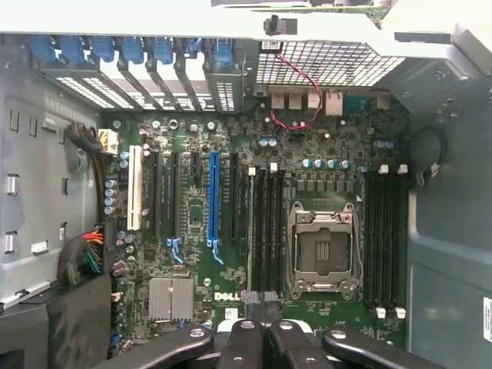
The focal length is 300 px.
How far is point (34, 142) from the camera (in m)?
0.221
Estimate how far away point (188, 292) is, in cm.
31.4
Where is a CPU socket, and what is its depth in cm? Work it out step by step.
Location: (323, 250)
Endpoints: (323, 211), (323, 291)
Size in the image = 291 - 211 = 80 px
Physical size ≈ 8.4 cm
Depth = focal length · physical size / size in the image = 300 · 8.4 / 80 = 31.5 cm
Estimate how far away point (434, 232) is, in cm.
28.6
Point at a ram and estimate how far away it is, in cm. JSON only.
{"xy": [250, 231], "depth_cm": 31.9}
